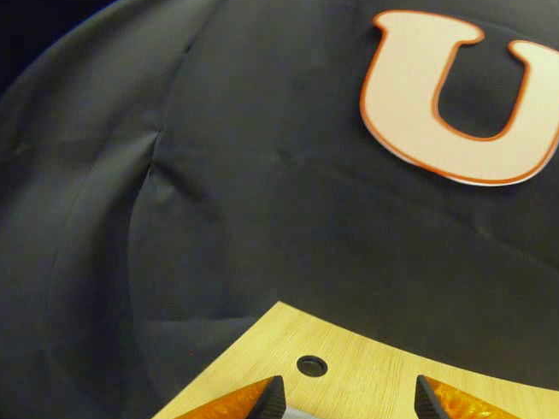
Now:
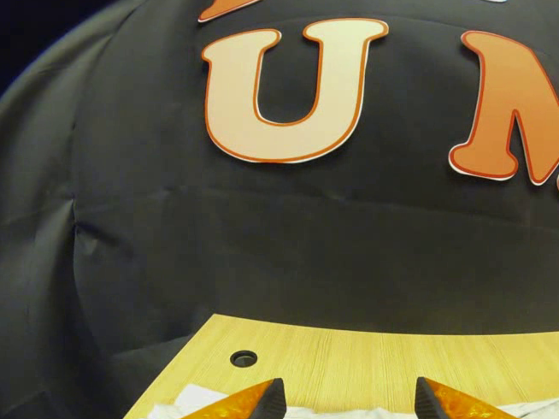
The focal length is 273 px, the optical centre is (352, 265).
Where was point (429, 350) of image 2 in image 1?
[487, 390]
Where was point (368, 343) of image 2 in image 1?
[433, 372]
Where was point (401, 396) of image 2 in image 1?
out of view
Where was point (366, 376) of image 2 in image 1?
hidden
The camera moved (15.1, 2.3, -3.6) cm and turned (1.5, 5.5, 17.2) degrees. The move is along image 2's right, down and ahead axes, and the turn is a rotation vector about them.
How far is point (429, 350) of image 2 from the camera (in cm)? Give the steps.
Same point in image 1: (487, 390)
Lens distortion: too large to triangulate
Estimated depth ~ 50.7 cm
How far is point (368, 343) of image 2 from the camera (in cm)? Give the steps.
Same point in image 1: (433, 372)
Lens distortion: too large to triangulate
Estimated depth ~ 54.9 cm
